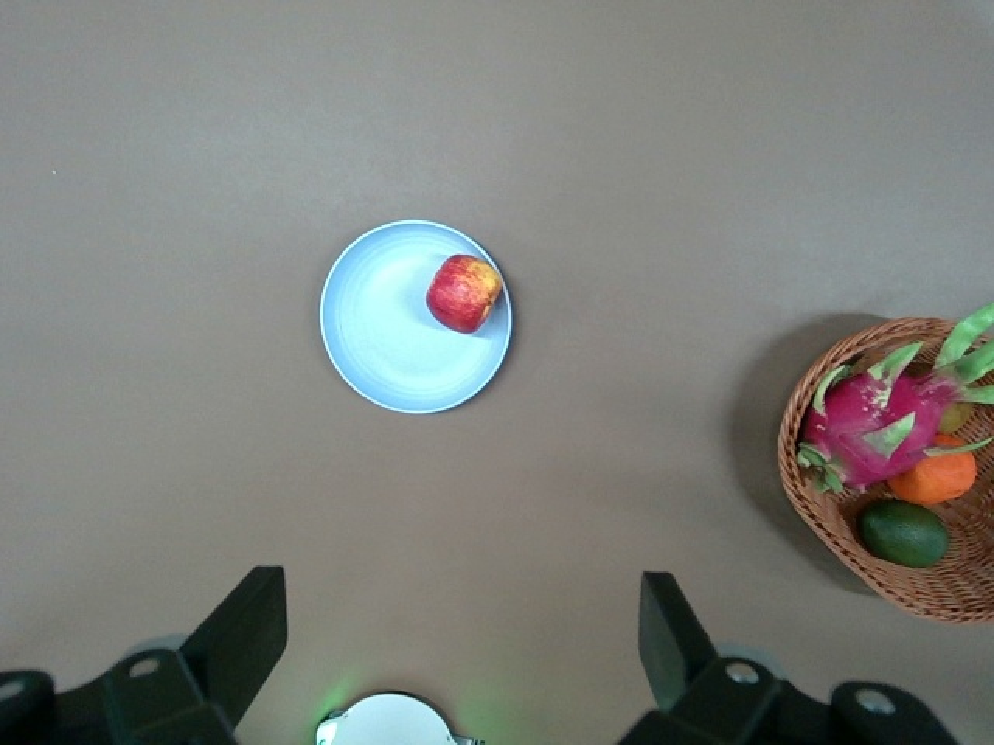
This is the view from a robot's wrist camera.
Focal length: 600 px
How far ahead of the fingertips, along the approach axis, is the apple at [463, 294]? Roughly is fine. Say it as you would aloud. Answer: forty-one centimetres
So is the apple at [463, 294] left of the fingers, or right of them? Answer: left
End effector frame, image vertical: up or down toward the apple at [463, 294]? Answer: up
